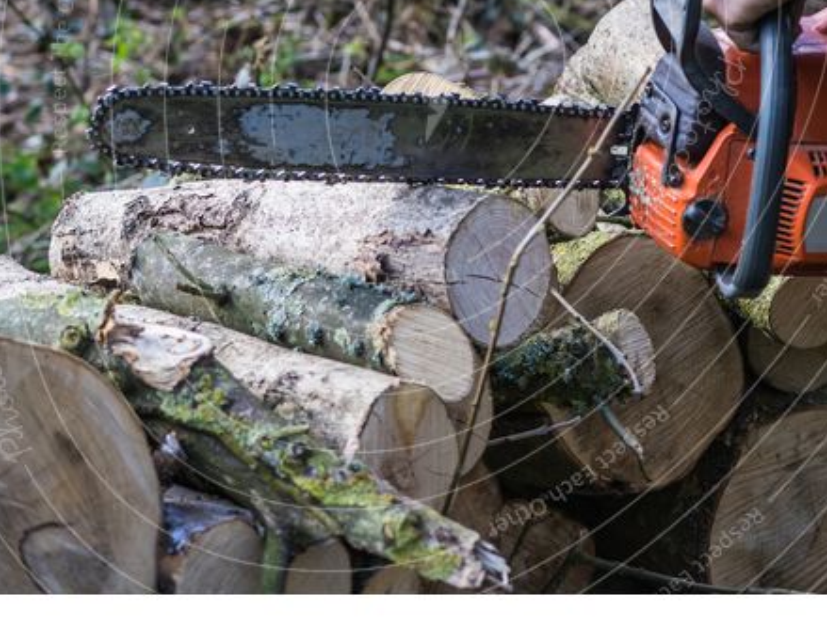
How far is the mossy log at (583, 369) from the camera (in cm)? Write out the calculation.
Endpoints: (491, 389), (653, 346)
Actual span ≈ 26.2 cm
Span in the image = √((653 - 491)² + (389 - 346)²) = 168 px
Focal length ≈ 1400 px
Depth = focal length × actual span / span in the image = 1400 × 26.2 / 168 = 218.3 cm
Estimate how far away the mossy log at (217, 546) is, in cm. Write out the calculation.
Endpoints: (190, 489), (190, 595)
Actual span ≈ 13.3 cm
Span in the image = 595 - 489 = 106 px
Depth = focal length × actual span / span in the image = 1400 × 13.3 / 106 = 175.7 cm
